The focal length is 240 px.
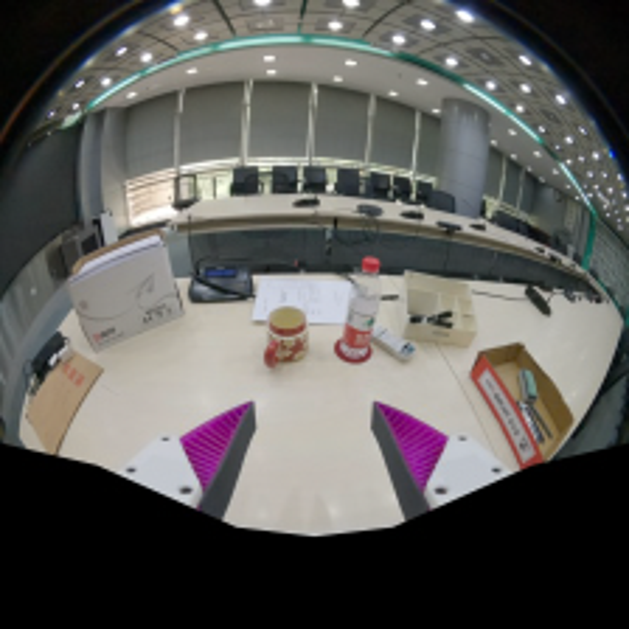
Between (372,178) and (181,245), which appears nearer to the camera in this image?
(181,245)

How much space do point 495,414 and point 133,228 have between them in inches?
228.82

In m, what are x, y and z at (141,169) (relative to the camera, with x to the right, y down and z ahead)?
(-3.542, -2.913, 3.304)

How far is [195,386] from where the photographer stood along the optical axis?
1.467ft

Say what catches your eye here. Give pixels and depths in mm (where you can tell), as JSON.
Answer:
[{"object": "clear plastic bottle", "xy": [360, 307]}, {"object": "pale tabletop", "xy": [310, 394], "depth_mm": 464}, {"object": "open cardboard box", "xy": [520, 397]}, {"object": "smaller brown box", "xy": [439, 301], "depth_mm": 621}, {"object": "short jar", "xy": [285, 335], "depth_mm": 483}]

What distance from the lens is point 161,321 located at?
1.906 feet

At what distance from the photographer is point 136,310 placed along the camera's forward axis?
0.510 meters

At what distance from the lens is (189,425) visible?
1.224ft

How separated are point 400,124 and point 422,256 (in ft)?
15.292

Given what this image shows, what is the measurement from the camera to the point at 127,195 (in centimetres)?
345.1

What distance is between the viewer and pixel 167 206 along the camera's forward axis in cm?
402.5

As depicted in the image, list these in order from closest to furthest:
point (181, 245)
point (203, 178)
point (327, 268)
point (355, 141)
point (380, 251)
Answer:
1. point (380, 251)
2. point (327, 268)
3. point (181, 245)
4. point (203, 178)
5. point (355, 141)

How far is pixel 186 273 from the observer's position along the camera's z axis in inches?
99.11

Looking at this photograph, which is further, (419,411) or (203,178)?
(203,178)

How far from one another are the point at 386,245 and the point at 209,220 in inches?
56.27

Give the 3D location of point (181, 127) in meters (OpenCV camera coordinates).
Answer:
(-2.641, -3.630, 3.117)

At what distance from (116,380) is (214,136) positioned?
5.003 meters

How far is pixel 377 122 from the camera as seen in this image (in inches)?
163.11
